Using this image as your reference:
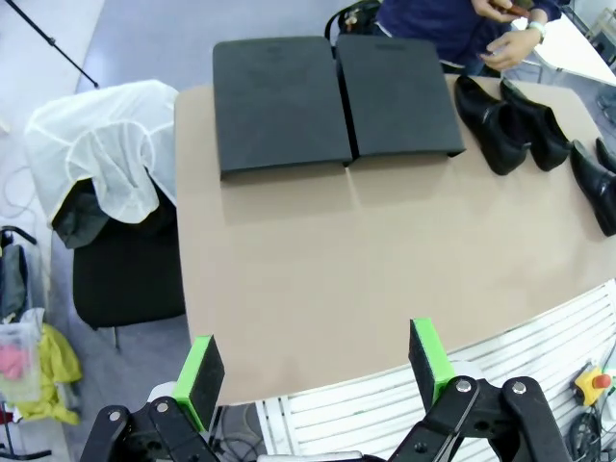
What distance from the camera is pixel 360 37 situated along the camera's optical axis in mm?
588

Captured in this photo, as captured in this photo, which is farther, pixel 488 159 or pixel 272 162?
pixel 488 159

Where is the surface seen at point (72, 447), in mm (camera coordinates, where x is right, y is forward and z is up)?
(-1056, 1088, -934)

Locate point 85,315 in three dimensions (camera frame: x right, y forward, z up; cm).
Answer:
(-70.9, 92.6, -24.7)

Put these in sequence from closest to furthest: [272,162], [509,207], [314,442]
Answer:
[272,162], [314,442], [509,207]

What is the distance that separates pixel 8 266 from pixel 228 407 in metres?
1.164

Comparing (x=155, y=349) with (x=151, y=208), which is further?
(x=155, y=349)

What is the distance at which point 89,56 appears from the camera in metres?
1.893

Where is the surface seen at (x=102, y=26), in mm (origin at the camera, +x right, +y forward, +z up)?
(-1612, 2018, 1632)

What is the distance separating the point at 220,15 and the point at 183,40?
35.9cm

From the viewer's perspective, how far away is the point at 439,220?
0.609m

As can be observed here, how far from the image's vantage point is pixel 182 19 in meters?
2.058

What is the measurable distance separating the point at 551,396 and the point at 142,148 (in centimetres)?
124.4

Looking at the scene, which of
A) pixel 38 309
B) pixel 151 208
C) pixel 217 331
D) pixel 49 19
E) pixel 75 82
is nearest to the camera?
pixel 217 331

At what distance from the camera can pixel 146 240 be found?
41.50 inches

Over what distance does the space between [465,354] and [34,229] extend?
1.954 metres

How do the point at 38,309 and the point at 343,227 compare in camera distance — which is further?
the point at 38,309

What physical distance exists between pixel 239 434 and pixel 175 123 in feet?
3.739

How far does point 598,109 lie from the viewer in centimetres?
212.2

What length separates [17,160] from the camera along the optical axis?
1.553 meters

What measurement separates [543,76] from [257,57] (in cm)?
272.1

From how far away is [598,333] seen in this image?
70.4cm

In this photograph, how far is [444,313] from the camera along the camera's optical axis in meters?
0.549
